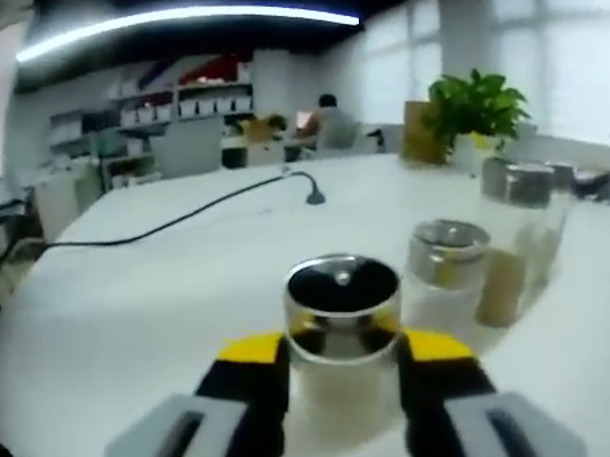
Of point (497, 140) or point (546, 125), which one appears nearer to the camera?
point (497, 140)

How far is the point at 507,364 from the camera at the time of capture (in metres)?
0.13

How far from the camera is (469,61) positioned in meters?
2.09

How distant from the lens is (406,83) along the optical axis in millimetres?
3074

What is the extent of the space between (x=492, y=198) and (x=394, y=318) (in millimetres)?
124

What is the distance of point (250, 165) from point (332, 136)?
2.944 feet

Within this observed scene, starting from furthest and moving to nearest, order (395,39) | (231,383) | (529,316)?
(395,39)
(529,316)
(231,383)

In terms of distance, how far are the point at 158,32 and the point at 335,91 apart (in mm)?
3638

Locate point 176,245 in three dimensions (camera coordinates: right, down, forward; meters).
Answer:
(-0.186, 0.025, 0.368)

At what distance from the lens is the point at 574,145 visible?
1300mm

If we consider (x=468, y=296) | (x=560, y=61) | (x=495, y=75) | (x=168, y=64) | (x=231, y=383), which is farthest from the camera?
(x=168, y=64)

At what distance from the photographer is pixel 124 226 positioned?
0.46 meters

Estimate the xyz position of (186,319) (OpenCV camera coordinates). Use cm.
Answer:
(-10.3, 7.8, 21.5)

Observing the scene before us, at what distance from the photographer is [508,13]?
1.45 m

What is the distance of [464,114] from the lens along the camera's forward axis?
0.75m

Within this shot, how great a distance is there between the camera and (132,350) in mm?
173

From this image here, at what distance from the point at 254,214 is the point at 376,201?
0.766ft

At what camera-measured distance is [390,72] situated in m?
3.29

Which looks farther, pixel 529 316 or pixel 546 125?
pixel 546 125

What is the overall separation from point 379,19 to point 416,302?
4.50m

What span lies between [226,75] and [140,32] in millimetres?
1940

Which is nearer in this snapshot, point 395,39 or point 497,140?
point 497,140

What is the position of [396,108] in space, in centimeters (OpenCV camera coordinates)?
(120.6, -162.8, 335.2)
